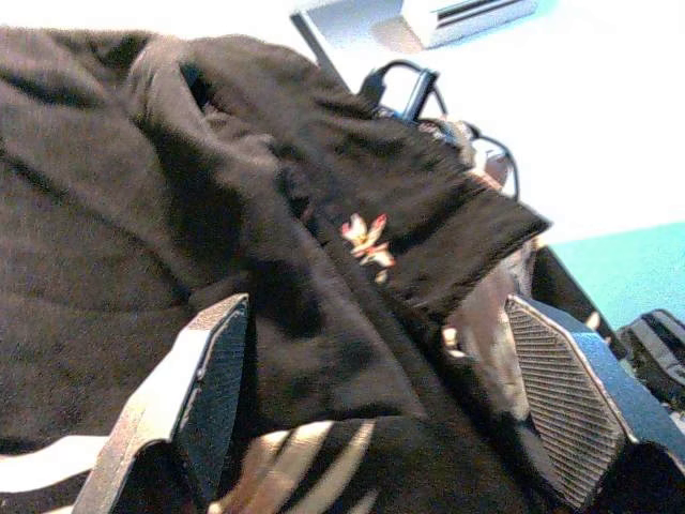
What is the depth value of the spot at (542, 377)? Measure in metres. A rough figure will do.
0.09m

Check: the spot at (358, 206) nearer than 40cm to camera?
Yep

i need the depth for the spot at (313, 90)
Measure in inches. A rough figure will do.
7in

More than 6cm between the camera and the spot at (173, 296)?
Yep

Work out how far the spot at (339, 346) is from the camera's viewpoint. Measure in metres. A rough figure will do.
0.12m

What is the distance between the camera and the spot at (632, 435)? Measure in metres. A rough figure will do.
0.07m

